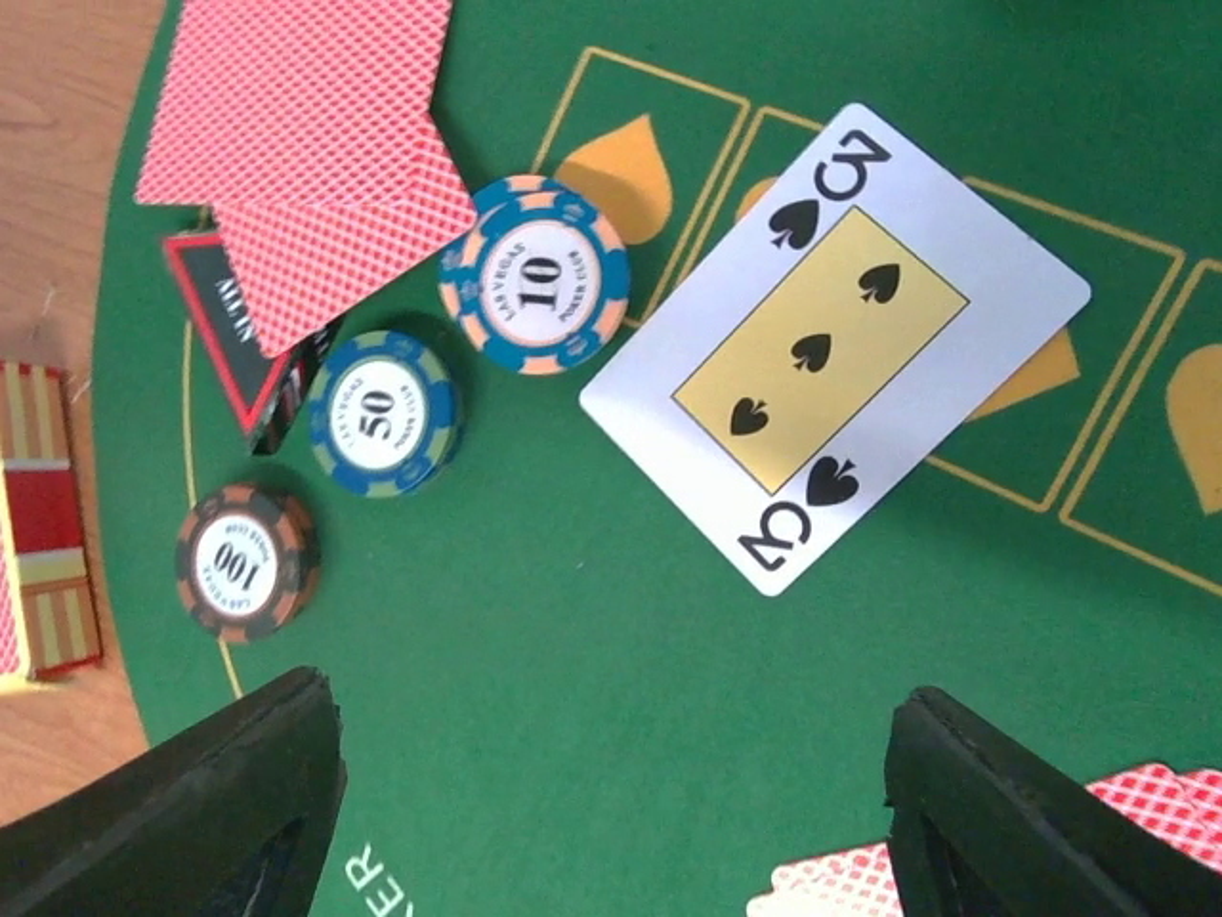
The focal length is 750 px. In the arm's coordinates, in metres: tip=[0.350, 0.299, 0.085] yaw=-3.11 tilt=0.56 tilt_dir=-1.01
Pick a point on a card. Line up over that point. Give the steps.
Card: at (871, 300)
Spot straight below the gripper: (721, 622)
Offset right in the image ≈ 0.031 m
Offset up in the image ≈ 0.069 m
Image right, in the arm's axes = (cos(yaw), sin(yaw)) = (cos(-3.11), sin(-3.11)) = (-1.000, -0.032)
Image up, in the arm's axes = (-sin(yaw), cos(yaw)) = (0.032, -1.000)
Move = offset right · image right + offset up · image up = 0.031 · (-1.000, -0.032) + 0.069 · (0.032, -1.000) = (-0.029, -0.070) m
Target = tip + move = (0.350, 0.299) + (-0.029, -0.070) = (0.321, 0.229) m
Distance to move = √((-0.029)² + (-0.070)²) = 0.076 m
Lined up before moving (within 0.02 m)? 0.076 ≥ 0.02, so no
